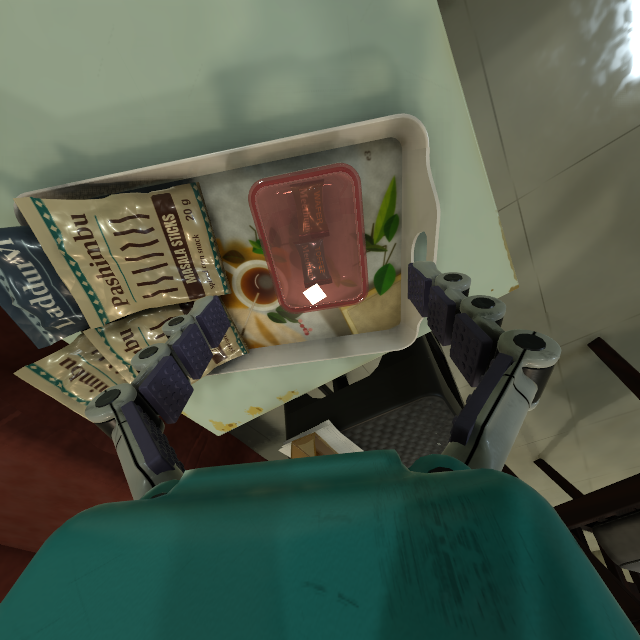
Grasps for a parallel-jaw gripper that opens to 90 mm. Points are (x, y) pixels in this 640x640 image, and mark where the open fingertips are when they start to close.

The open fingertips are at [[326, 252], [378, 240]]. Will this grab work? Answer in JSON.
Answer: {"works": true}

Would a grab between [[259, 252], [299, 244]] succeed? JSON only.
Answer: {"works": true}

